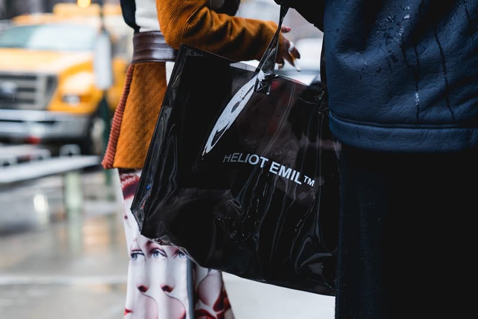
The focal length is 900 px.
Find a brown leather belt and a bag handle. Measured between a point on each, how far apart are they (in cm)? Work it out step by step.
Brown leather belt: pixel (151, 48), depth ≈ 239.7 cm
Bag handle: pixel (269, 58), depth ≈ 192.9 cm
Offset in the image plane ≈ 31.0 cm
Depth offset = 239.7 − 192.9 = 46.8 cm
Distance = √(offset in the image plane² + depth offset²) = √(31.0² + 46.8²) = 56.1 cm
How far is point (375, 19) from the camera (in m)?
1.600
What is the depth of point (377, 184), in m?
1.606
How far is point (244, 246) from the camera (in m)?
1.963
